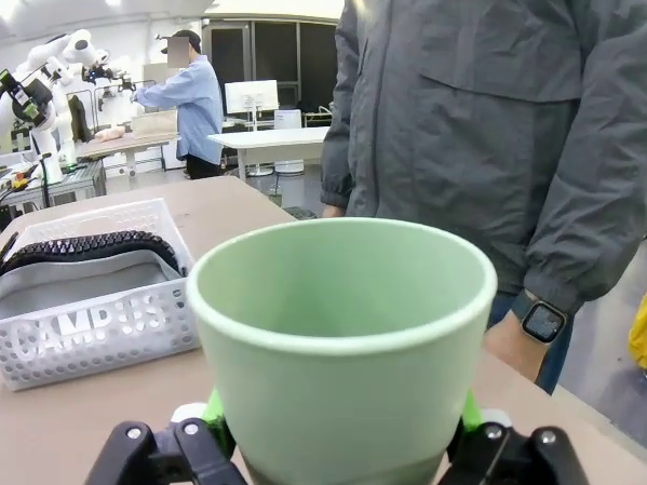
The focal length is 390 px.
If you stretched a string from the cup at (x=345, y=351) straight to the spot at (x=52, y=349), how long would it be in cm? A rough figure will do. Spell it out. Thirty-one centimetres
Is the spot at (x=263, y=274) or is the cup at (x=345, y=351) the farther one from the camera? The spot at (x=263, y=274)
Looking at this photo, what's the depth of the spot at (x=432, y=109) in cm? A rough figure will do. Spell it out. Forty centimetres
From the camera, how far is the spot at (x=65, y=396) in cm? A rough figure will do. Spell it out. Twenty-seven centimetres
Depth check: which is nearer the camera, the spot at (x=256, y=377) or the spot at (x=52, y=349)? The spot at (x=256, y=377)
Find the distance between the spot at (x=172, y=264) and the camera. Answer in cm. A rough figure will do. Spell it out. Thirty-two centimetres
